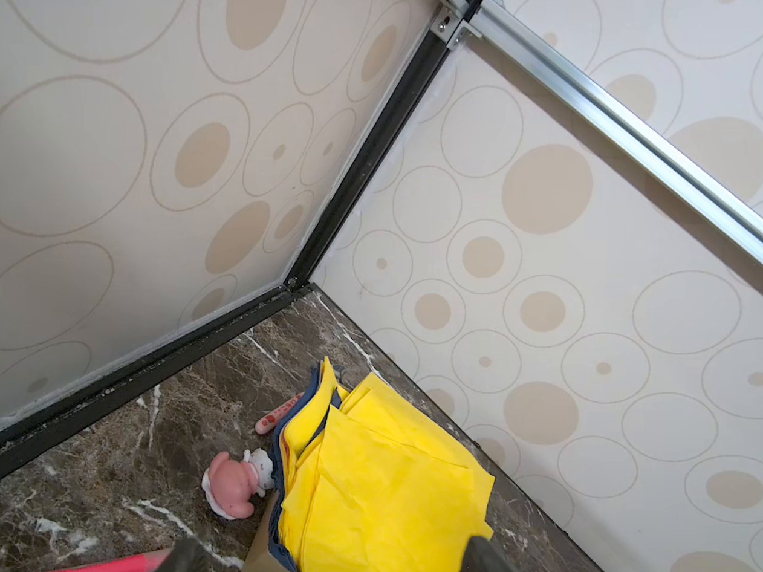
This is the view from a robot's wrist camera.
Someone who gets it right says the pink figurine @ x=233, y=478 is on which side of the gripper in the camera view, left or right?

left

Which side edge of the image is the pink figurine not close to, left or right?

right

